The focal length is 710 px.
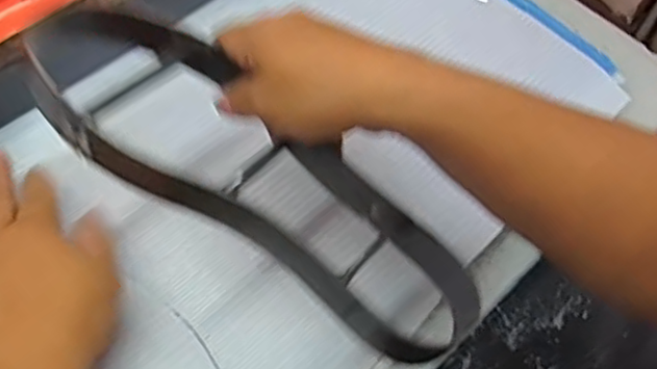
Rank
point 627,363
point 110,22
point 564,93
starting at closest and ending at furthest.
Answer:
point 110,22, point 627,363, point 564,93

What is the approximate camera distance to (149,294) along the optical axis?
17.29 inches

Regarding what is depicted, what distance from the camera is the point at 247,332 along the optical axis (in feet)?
1.419

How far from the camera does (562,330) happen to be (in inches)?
19.48

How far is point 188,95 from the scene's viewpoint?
490mm

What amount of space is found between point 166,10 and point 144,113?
134 mm

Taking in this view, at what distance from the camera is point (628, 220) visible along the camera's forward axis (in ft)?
1.106

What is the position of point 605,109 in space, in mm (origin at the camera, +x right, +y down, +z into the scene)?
(226, -61, 568)

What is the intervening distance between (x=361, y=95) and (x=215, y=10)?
275 millimetres

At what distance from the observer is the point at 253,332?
1.421 feet

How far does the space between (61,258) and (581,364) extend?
13.36 inches

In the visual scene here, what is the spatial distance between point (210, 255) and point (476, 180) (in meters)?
0.179

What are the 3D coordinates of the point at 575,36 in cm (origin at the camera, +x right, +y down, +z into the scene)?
(20.4, -12.2, 57.5)

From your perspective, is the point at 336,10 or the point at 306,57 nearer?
the point at 306,57

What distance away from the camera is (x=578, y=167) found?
0.341 metres

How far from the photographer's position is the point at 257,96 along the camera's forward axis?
378 millimetres

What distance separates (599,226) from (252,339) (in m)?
0.212

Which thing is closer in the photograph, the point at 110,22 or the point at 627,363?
the point at 110,22

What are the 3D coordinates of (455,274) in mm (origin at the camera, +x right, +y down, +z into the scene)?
(70, 50, 391)

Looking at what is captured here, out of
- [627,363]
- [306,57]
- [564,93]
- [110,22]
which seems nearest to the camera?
[306,57]

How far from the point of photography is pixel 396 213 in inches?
15.73

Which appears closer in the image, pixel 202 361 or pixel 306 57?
pixel 306 57

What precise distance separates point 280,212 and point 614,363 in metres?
0.250
